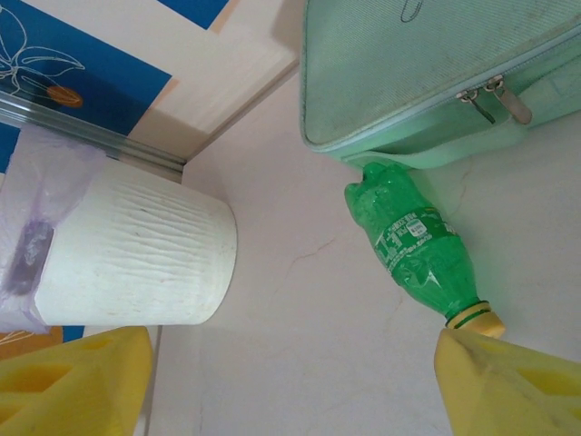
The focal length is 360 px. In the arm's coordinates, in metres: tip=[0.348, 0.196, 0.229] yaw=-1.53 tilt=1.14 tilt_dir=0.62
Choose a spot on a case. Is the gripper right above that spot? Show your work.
Case: pixel (427, 74)
Where the gripper would land: (556, 360)
Gap right in the picture ≈ -0.007 m
Gap up in the picture ≈ 0.180 m
Picture right, in the arm's axes = (cos(yaw), sin(yaw)) = (cos(-1.53), sin(-1.53)) = (0.041, -0.999)
Picture up, in the arm's axes = (-sin(yaw), cos(yaw)) = (0.999, 0.041)
Move = gap right * picture right + gap up * picture up = -0.007 * (0.041, -0.999) + 0.180 * (0.999, 0.041) = (0.180, 0.014) m
New position = tip + move = (0.348, 0.196) + (0.180, 0.014) = (0.528, 0.210) m
Length of the move = sqrt(0.180^2 + 0.014^2) = 0.181 m
Lined up (within 0.02 m)? 0.181 >= 0.02, so no
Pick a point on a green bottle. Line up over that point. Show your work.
Green bottle: pixel (413, 246)
Where the gripper would land: (556, 360)
Gap right in the picture ≈ -0.053 m
Gap up in the picture ≈ 0.075 m
Picture right, in the arm's axes = (cos(yaw), sin(yaw)) = (cos(-1.53), sin(-1.53)) = (0.041, -0.999)
Picture up, in the arm's axes = (-sin(yaw), cos(yaw)) = (0.999, 0.041)
Move = gap right * picture right + gap up * picture up = -0.053 * (0.041, -0.999) + 0.075 * (0.999, 0.041) = (0.073, 0.056) m
New position = tip + move = (0.348, 0.196) + (0.073, 0.056) = (0.421, 0.252) m
Length of the move = sqrt(0.073^2 + 0.056^2) = 0.092 m
Lined up before the move (within 0.02 m)? 0.092 >= 0.02, so no
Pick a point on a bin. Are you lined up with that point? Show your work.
Bin: pixel (137, 263)
Where the gripper would land: (556, 360)
Gap right in the picture ≈ -0.383 m
Gap up in the picture ≈ 0.114 m
Picture right, in the arm's axes = (cos(yaw), sin(yaw)) = (cos(-1.53), sin(-1.53)) = (0.041, -0.999)
Picture up, in the arm's axes = (-sin(yaw), cos(yaw)) = (0.999, 0.041)
Move = gap right * picture right + gap up * picture up = -0.383 * (0.041, -0.999) + 0.114 * (0.999, 0.041) = (0.098, 0.387) m
New position = tip + move = (0.348, 0.196) + (0.098, 0.387) = (0.446, 0.583) m
Length of the move = sqrt(0.098^2 + 0.387^2) = 0.399 m
Lined up (within 0.02 m)? 0.399 >= 0.02, so no
